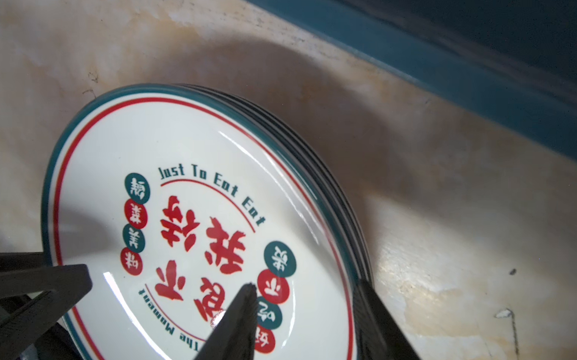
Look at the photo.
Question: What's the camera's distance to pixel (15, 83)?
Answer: Approx. 0.224 m.

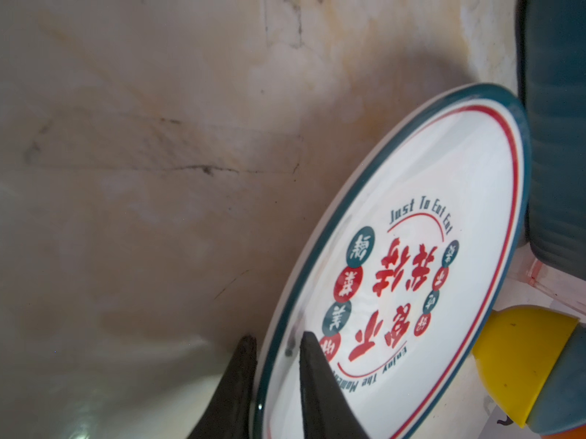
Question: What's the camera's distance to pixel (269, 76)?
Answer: Approx. 0.069 m.

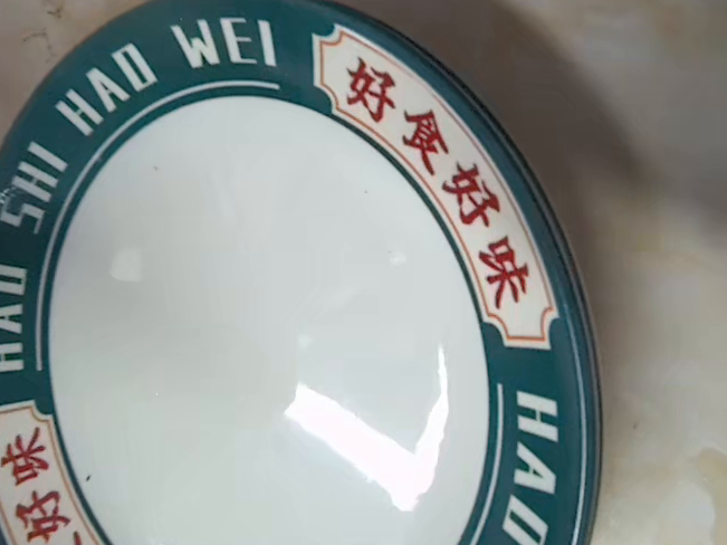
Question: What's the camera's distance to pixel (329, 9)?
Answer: Approx. 0.178 m.

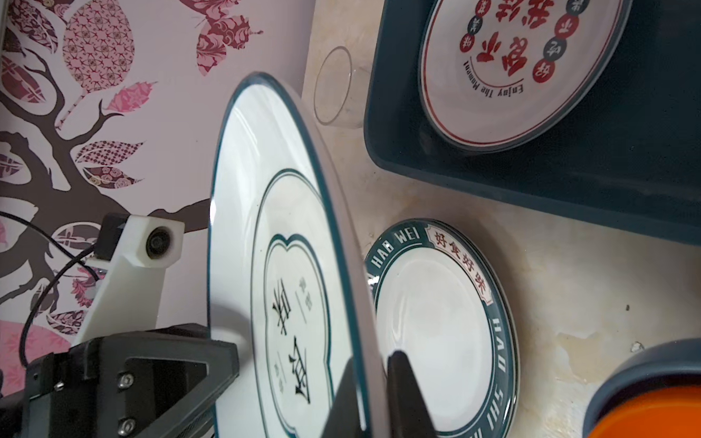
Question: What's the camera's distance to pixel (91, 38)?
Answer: Approx. 0.560 m.

